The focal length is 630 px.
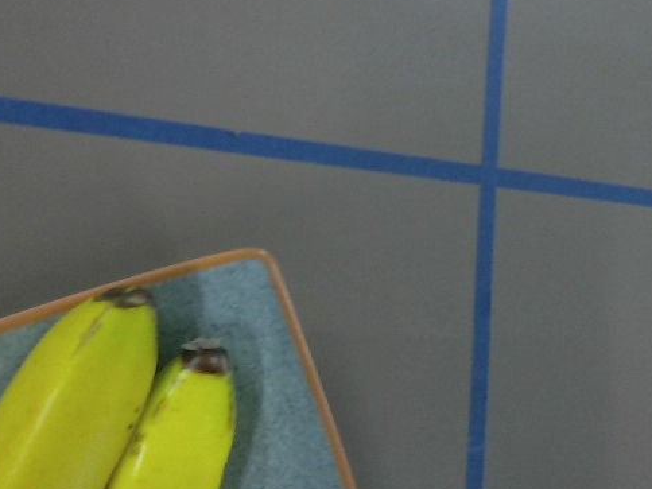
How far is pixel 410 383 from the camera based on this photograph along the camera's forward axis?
0.305 m

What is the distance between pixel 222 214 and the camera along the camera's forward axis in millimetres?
276

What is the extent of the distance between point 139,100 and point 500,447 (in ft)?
0.799

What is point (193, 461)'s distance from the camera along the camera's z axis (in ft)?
0.646

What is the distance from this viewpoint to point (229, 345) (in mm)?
223

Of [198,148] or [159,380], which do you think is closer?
[159,380]

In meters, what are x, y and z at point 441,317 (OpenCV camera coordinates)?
(0.058, 0.036, 0.312)

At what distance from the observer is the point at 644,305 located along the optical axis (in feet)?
1.179

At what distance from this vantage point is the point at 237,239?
0.278m

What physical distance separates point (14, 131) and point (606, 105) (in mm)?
305

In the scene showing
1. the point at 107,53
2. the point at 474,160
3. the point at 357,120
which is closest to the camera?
the point at 107,53

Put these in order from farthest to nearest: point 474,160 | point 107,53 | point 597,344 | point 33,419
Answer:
1. point 597,344
2. point 474,160
3. point 107,53
4. point 33,419

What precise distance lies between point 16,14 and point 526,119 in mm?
248

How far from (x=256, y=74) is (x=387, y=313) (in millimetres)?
127

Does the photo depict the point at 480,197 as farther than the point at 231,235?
Yes

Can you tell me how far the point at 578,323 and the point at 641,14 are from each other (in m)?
0.187

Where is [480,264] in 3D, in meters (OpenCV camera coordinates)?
(0.079, 0.010, 0.322)

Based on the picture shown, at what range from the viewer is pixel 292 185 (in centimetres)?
28.8

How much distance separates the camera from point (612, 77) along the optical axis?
0.357 metres

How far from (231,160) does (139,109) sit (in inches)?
1.73

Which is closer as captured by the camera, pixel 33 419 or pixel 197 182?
pixel 33 419

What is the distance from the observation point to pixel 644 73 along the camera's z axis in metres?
0.365

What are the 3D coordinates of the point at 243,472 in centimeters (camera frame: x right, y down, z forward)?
(-3.0, 8.3, 22.9)
